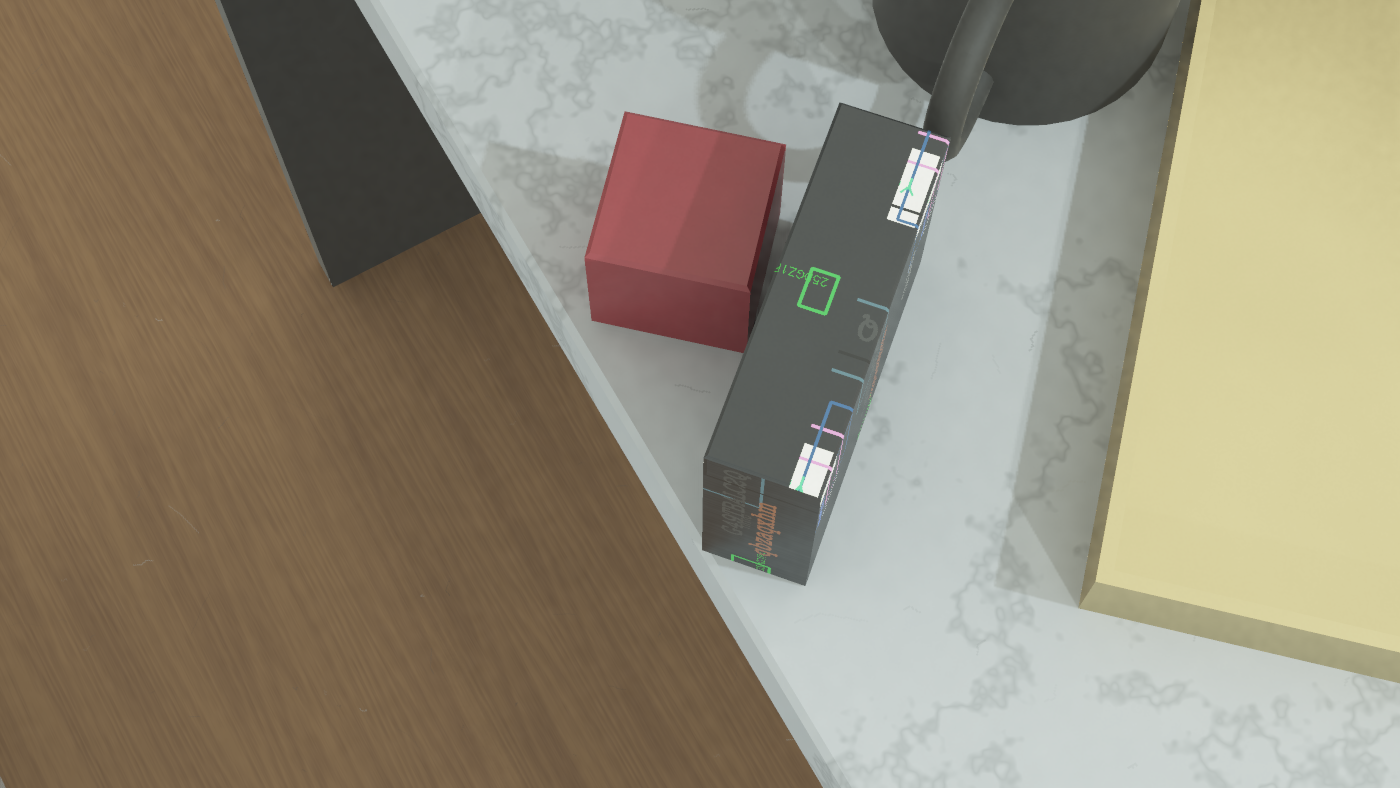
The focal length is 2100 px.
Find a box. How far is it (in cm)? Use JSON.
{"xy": [820, 343], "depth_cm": 48.2}
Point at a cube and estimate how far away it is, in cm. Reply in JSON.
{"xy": [684, 231], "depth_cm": 52.5}
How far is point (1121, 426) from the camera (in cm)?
53.1
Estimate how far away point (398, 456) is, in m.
1.253
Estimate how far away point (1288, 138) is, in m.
0.580
